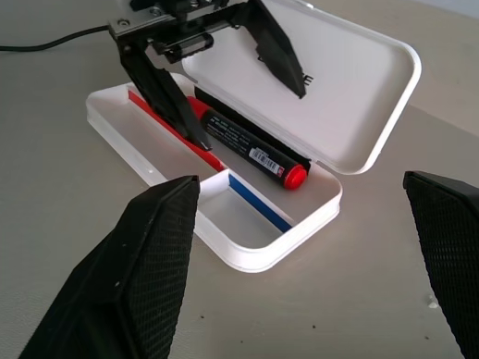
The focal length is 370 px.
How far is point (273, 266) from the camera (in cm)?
20.4
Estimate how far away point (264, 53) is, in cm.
25.6
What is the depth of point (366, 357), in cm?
16.8
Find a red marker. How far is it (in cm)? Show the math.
Location: (282, 167)
Opposite edges: (237, 153), (250, 132)
Size in the image = √((250 - 237)² + (153 - 132)²) = 25 px
True size ≈ 1.8 cm
Depth = focal length · true size / size in the image = 370 · 1.8 / 25 = 26.6 cm
